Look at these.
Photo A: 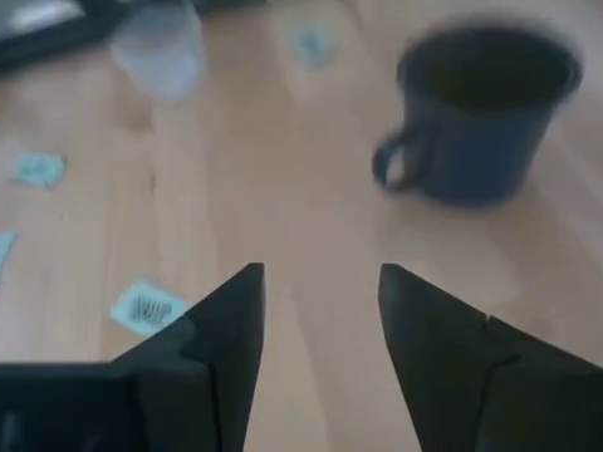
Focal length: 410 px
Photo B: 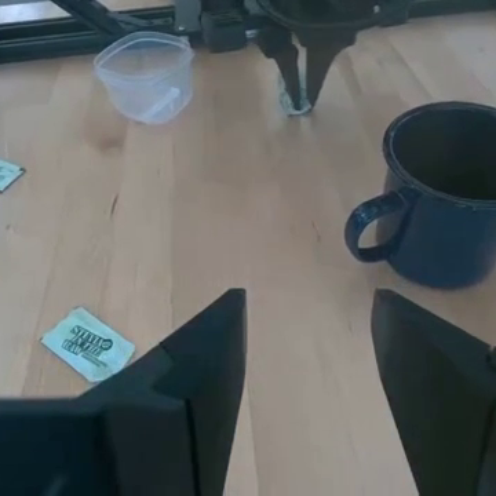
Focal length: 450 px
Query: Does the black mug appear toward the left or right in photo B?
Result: right
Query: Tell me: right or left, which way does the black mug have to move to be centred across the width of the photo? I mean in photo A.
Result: left
